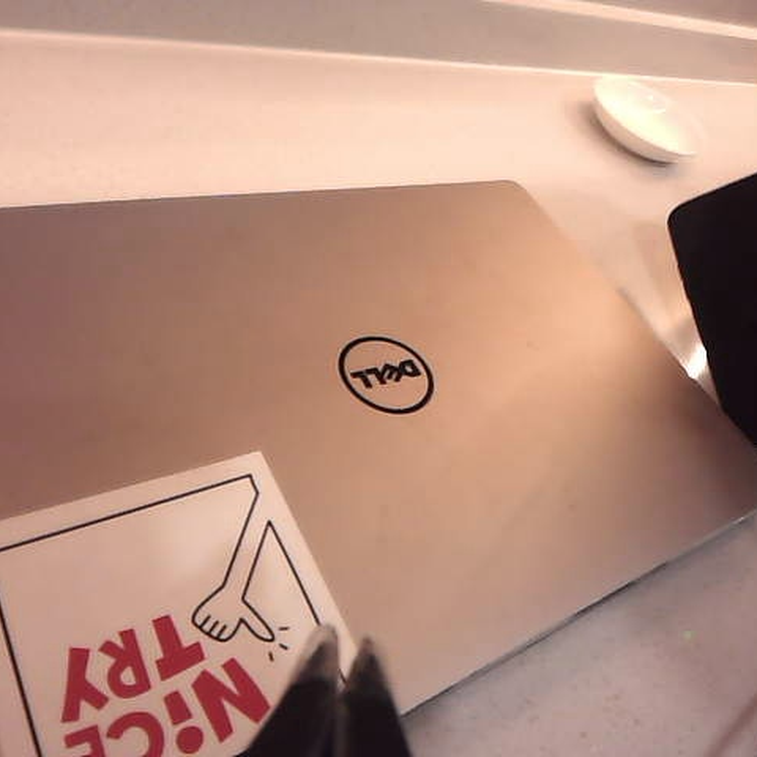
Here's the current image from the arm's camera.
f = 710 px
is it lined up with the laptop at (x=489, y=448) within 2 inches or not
Nope
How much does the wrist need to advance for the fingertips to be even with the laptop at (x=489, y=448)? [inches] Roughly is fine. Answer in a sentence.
The fingertips would draw level with the laptop at (x=489, y=448) after a forward move of 7 inches.
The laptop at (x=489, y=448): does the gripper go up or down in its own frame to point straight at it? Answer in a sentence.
To aim directly at the laptop at (x=489, y=448), the end effector must shift, in its own frame, down.
